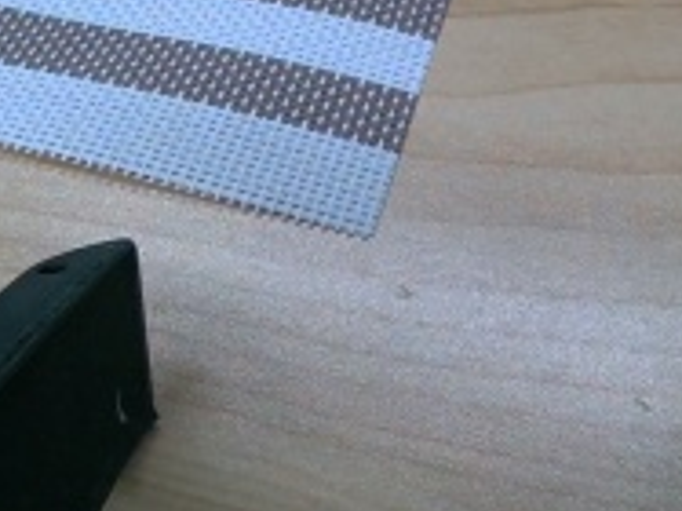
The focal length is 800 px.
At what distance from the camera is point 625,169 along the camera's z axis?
0.375ft

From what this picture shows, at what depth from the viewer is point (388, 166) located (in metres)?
0.117

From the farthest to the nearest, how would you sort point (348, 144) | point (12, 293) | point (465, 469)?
point (348, 144) > point (465, 469) > point (12, 293)

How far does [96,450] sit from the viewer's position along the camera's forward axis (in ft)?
0.257

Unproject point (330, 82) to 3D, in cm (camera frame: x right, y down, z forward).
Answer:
(-0.1, -2.7, 12.4)

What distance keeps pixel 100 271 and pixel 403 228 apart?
0.153ft

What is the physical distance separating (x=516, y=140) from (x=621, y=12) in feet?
0.107

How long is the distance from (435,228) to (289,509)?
0.139ft

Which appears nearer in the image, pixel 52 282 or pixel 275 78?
pixel 52 282

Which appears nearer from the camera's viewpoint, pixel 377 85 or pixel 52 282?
pixel 52 282

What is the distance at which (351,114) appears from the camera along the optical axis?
12.1cm

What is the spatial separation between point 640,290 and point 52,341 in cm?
7.5

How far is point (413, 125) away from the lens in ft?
0.394

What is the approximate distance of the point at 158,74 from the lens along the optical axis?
0.127 meters

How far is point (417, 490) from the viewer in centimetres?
9.6

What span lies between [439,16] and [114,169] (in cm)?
5.7

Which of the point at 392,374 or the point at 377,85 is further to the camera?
the point at 377,85

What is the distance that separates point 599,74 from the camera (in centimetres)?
12.2

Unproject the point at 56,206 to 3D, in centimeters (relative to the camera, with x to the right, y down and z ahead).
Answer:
(-4.1, -0.7, 11.8)

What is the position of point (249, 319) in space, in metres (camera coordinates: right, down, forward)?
(-0.012, 0.008, 0.108)

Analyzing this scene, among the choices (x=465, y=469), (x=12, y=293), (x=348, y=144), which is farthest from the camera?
(x=348, y=144)

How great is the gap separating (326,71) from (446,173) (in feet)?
0.087

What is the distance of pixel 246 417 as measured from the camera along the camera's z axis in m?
0.102
